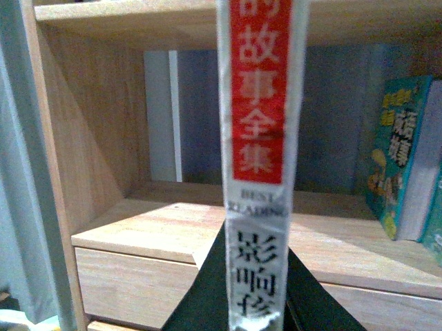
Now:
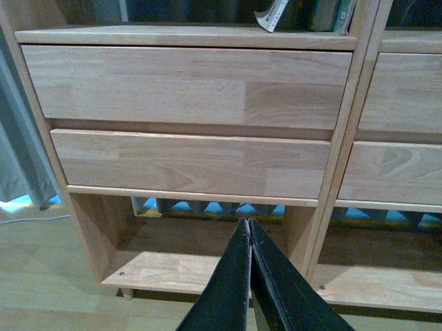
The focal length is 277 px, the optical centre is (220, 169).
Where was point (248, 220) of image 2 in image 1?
on the gripper
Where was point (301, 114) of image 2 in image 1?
out of view
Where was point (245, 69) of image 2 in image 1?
hidden
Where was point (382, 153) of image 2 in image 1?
out of view
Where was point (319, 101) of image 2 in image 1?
out of view
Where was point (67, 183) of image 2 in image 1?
out of view
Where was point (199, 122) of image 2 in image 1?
out of view
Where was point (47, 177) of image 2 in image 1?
hidden
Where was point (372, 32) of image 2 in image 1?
out of view
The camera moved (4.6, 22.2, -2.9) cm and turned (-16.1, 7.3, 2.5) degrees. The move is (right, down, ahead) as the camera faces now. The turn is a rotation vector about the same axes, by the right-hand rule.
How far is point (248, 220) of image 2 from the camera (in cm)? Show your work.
Same point in image 1: it moves with the camera, so can't triangulate
Depth by eye ≈ 9.7 cm
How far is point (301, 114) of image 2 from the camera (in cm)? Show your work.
Same point in image 1: out of view, so can't triangulate
Depth by eye ≈ 47.1 cm
